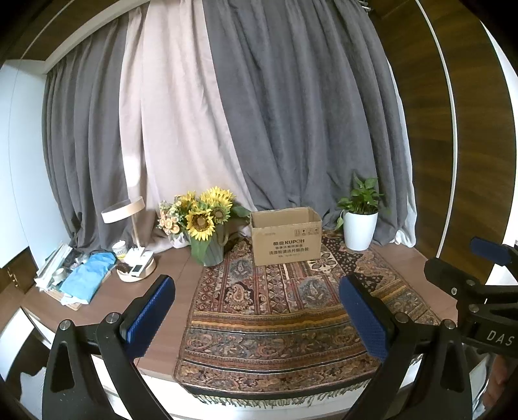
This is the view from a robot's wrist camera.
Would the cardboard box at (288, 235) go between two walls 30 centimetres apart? yep
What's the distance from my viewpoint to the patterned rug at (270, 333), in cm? about 41.1 centimetres
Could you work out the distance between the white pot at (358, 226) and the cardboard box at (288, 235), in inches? about 10.3 inches
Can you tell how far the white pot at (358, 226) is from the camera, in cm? about 64.1 centimetres
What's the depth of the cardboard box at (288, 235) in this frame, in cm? about 62.6 centimetres
